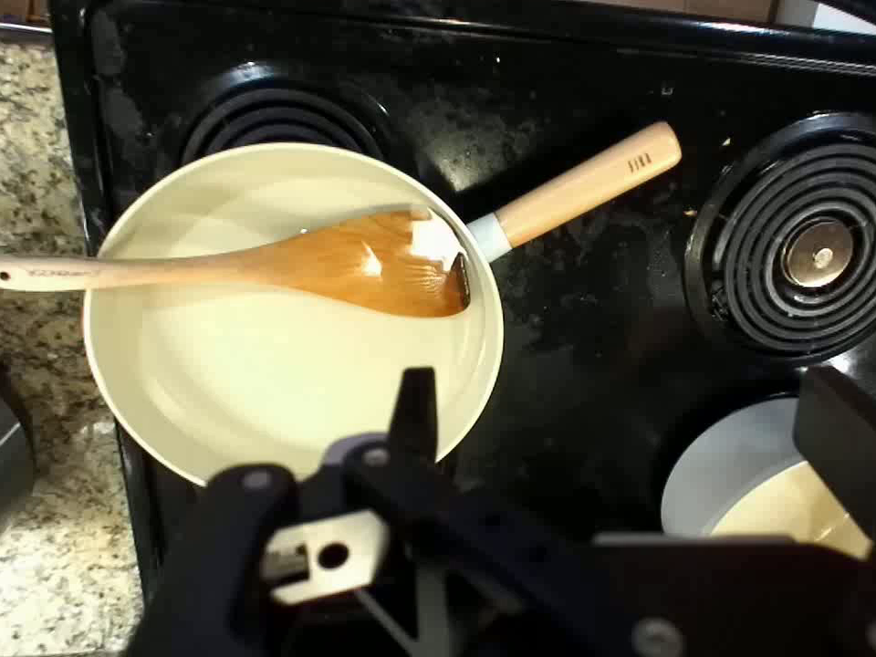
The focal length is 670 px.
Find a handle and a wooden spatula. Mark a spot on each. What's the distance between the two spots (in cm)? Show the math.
Handle: at (644, 153), depth: about 48.0 cm
Wooden spatula: at (380, 261), depth: about 49.0 cm
Offset in the image plane: about 20.6 cm
Depth offset = 49.0 - 48.0 = 1.0 cm
Straight-line distance = sqrt(offset in the image plane^2 + depth offset^2) = sqrt(20.6^2 + 1.0^2) = 20.6 cm
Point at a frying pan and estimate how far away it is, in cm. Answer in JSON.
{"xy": [247, 372], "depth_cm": 53.8}
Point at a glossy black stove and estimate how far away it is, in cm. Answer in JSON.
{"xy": [855, 135], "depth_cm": 54.4}
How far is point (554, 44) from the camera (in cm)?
48.6
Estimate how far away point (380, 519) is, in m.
0.108
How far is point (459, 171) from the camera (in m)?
0.514
